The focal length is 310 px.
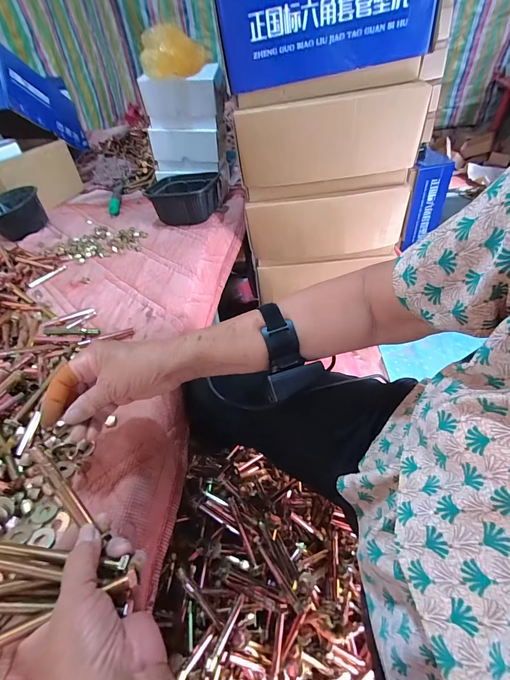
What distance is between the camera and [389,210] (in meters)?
0.727

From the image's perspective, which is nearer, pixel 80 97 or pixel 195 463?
pixel 195 463

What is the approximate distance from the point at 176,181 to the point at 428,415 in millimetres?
807

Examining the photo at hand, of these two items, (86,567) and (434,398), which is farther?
(434,398)

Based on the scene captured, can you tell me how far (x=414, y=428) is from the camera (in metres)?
0.294

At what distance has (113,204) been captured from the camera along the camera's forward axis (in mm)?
891

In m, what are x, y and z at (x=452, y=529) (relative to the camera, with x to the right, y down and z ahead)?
(0.142, 0.135, 0.223)

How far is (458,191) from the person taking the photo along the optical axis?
1747mm

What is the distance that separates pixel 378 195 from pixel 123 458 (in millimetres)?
733

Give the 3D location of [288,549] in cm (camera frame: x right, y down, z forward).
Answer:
(5.5, 34.5, 51.7)

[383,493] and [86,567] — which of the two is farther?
[383,493]

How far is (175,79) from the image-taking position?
693mm

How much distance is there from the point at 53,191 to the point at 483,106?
258.2 cm

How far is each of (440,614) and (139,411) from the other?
0.354 m

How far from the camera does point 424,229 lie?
1344 millimetres

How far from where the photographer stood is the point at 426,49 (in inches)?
23.25

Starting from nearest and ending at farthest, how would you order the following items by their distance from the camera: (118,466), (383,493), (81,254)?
(383,493)
(118,466)
(81,254)

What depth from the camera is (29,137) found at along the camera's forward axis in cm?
87.7

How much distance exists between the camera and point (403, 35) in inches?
22.33

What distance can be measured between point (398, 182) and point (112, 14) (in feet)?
6.933

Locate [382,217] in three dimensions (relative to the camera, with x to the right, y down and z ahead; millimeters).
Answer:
(303, -291, 737)

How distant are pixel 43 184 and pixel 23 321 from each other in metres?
0.623

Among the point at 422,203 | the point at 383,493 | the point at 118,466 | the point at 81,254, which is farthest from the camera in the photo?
the point at 422,203
